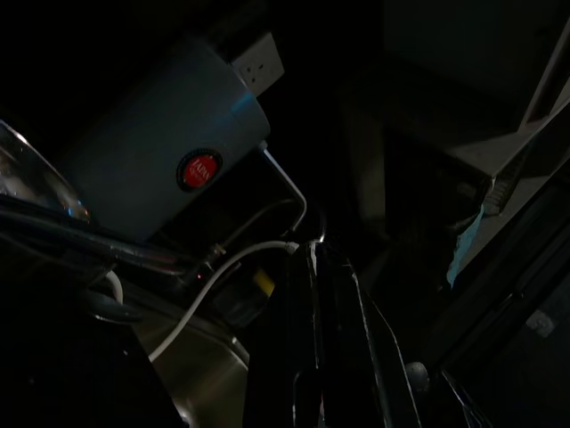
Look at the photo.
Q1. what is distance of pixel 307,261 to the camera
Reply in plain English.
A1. The range from the camera to pixel 307,261 is 9.3 cm.

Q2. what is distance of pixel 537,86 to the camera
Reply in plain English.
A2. The range from the camera to pixel 537,86 is 52.5 cm.

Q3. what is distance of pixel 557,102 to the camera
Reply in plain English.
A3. The range from the camera to pixel 557,102 is 59.1 cm.

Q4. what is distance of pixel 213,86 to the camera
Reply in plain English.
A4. The range from the camera to pixel 213,86 is 31.8 cm.

